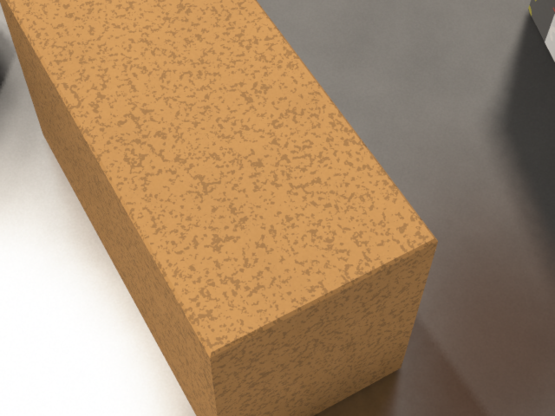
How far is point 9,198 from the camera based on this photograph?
35.2cm

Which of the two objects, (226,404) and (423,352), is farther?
(423,352)

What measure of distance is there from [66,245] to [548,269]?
16.7 cm

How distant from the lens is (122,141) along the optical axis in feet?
0.86

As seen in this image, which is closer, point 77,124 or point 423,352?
point 77,124

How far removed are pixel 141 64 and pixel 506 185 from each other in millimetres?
149

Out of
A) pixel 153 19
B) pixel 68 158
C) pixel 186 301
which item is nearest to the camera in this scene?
pixel 186 301

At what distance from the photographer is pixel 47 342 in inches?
12.68

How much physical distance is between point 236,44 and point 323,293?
0.273ft

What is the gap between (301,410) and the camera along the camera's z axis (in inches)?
11.73

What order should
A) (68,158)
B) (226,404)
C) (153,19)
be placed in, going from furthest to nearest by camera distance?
(68,158), (153,19), (226,404)

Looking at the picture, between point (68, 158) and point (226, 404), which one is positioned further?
point (68, 158)

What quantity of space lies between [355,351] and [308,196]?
54 millimetres

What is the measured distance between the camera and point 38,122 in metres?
0.37

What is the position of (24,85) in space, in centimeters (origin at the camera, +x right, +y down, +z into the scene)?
(-9.8, -4.7, 37.9)

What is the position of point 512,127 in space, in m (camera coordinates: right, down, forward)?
(0.089, -0.030, 0.370)

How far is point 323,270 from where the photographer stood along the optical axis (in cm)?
24.3

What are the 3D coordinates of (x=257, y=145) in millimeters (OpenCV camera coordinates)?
(-5, -17, 263)

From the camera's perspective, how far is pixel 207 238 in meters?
0.25

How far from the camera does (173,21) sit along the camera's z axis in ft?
0.94

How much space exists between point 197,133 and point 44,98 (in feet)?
0.23

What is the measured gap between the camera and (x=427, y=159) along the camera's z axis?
0.36m

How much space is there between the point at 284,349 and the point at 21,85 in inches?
7.19
